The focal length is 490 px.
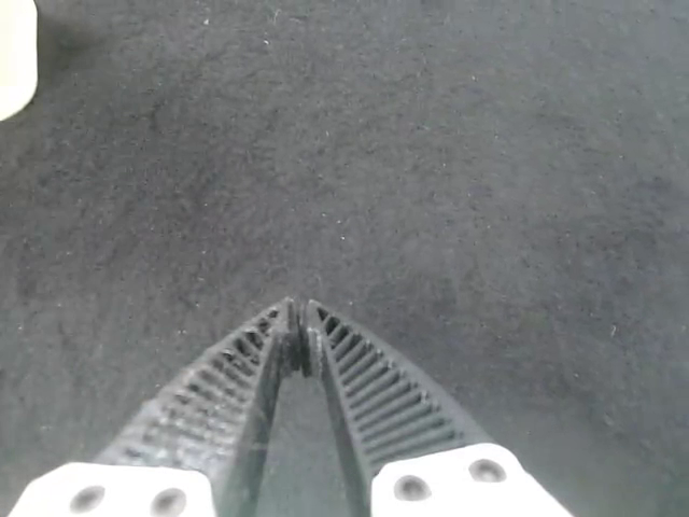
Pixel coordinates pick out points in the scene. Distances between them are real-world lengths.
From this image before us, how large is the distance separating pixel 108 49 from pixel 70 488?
0.645 feet

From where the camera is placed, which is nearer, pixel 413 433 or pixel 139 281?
pixel 413 433

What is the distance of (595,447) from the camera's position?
15.7 cm

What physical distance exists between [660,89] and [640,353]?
111 millimetres

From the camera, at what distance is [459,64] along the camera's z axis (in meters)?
0.21

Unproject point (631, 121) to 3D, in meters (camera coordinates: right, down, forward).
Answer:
(0.117, -0.052, 0.197)

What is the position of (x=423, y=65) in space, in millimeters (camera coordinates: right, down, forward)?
(36, -79, 209)

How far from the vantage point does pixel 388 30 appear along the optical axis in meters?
0.22

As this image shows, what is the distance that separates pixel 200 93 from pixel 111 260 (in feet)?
0.26

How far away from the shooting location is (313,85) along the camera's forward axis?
0.21 m

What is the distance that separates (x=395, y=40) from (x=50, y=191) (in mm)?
155

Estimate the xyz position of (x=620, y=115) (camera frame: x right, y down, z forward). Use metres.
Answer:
(0.114, -0.055, 0.198)

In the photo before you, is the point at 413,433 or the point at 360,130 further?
the point at 360,130

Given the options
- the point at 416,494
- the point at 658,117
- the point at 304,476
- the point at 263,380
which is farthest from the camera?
the point at 658,117

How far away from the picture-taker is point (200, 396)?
0.319 feet

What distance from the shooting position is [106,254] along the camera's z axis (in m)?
0.18

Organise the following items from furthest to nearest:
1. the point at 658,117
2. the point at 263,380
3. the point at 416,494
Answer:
the point at 658,117
the point at 263,380
the point at 416,494

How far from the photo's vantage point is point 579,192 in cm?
18.7

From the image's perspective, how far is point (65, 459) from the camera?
0.16 meters

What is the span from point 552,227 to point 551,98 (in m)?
0.06

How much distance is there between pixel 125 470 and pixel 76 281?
120mm

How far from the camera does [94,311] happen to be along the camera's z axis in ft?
0.57

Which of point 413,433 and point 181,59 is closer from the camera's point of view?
point 413,433
